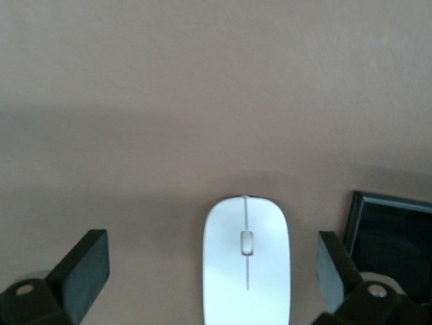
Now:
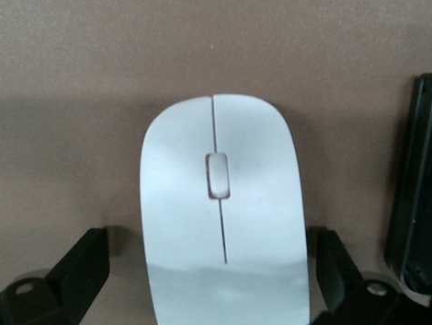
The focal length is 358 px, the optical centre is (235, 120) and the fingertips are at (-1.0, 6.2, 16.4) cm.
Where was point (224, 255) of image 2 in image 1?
[247, 285]
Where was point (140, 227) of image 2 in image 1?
[200, 269]
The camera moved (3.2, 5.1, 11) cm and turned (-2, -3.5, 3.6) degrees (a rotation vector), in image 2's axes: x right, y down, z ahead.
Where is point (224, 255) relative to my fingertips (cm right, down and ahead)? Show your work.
Match in image 1: (247, 285)
Lens distortion: small
Corrected for the turn = (247, 285) rotated by (2, 3.5, -3.6) degrees = (278, 269)
Disparity in x = 278 − 224 = 54 px
Pixels from centre = 278 − 235 = 43 px
Depth = (focal length × move right − pixels from centre × move ahead) / disparity = (358 × 3.2 − 43 × 11) / 54 = (1145.6 − 473) / 54 = 672.6 / 54 = 12.5 cm
Right of the camera = (x − centre x) × depth / focal length = (224 − 235) × 12.5 / 358 = -0.4 cm
Down from the camera = (y − centre y) × depth / focal length = (255 − 120) × 12.5 / 358 = 4.7 cm
From the fingertips = (right, down, depth) − fingertips = (-0.4, 4.7, 12.5) − (-1.0, 6.2, 16.4) = (0.6, -1.5, -3.9) cm
Between the fingers? no
